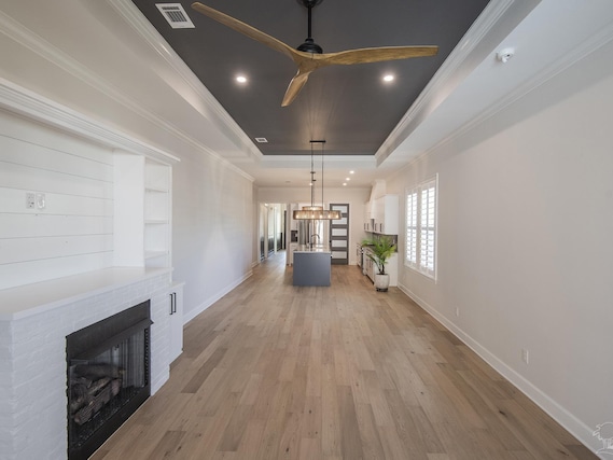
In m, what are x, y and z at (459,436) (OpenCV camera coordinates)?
(1.07, 1.45, 2.18)

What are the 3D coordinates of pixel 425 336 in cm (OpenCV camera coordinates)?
(157, 141, 412)

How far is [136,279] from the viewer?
95.8 inches

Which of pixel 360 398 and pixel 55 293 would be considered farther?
pixel 360 398

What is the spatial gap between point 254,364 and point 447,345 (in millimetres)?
2337

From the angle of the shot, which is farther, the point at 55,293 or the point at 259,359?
the point at 259,359

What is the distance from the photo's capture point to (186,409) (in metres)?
2.51

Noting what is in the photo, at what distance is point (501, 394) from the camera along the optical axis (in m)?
2.70

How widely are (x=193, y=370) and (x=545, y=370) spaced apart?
3.15 meters

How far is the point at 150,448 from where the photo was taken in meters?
2.08

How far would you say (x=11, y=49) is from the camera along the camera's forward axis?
2.04 m

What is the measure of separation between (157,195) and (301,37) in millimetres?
2147

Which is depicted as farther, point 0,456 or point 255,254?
point 255,254

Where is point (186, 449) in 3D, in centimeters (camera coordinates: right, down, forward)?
(-79, 145, 207)

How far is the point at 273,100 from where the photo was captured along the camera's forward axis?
388cm

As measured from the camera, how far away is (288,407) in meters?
2.53

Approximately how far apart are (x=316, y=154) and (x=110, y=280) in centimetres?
513

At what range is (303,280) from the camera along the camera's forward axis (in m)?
7.42

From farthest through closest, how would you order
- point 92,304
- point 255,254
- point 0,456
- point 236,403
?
1. point 255,254
2. point 236,403
3. point 92,304
4. point 0,456

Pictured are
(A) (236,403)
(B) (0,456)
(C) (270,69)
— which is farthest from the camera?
(C) (270,69)

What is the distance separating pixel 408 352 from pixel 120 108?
4.02 m

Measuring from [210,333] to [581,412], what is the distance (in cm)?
379

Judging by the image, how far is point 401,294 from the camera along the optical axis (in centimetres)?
651
